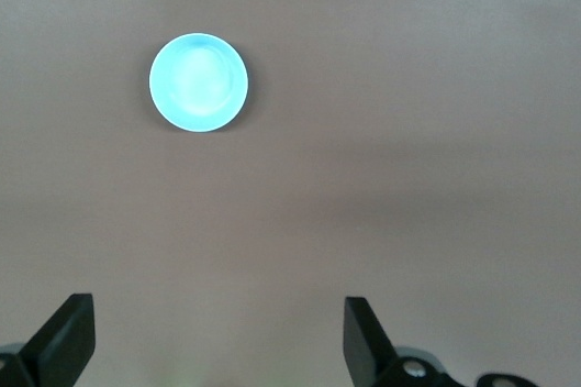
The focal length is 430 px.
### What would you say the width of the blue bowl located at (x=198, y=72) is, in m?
0.124

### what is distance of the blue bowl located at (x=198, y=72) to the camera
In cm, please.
56.0

